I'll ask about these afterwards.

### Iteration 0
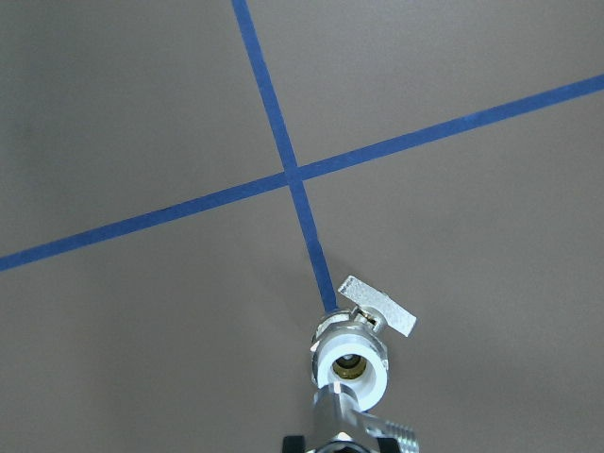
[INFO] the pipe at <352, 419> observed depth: 6.6 in

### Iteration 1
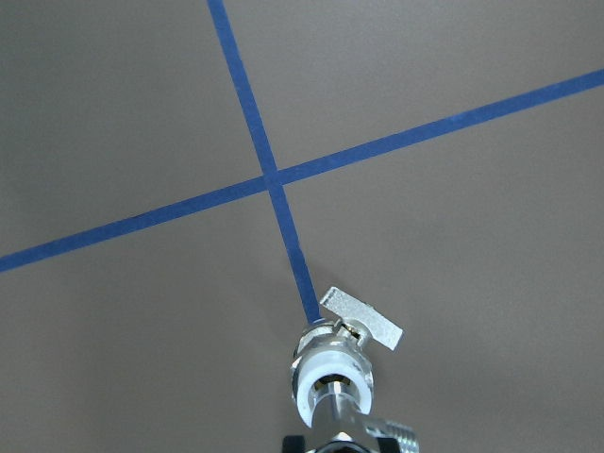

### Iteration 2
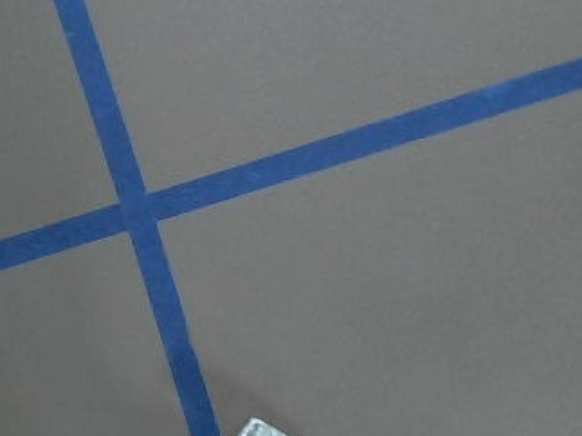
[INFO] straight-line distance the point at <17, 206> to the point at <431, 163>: 5.6 in
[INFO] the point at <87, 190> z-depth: 11.0 in
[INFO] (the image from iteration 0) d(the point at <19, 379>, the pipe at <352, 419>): 10.9 in
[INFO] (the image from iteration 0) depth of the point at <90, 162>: 12.4 in
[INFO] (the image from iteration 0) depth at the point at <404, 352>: 11.9 in
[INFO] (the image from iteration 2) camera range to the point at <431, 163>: 11.4 in
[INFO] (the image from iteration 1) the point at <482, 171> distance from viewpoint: 11.2 in
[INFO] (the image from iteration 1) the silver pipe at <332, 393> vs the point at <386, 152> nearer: the silver pipe at <332, 393>
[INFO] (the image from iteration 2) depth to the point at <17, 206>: 10.9 in
